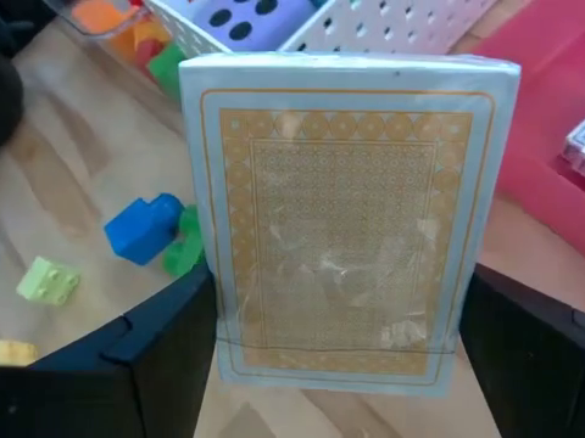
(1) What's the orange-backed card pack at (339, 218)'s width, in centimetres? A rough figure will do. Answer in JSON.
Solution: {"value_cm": 6}
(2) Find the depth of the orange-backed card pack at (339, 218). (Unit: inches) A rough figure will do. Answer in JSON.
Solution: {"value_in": 3}
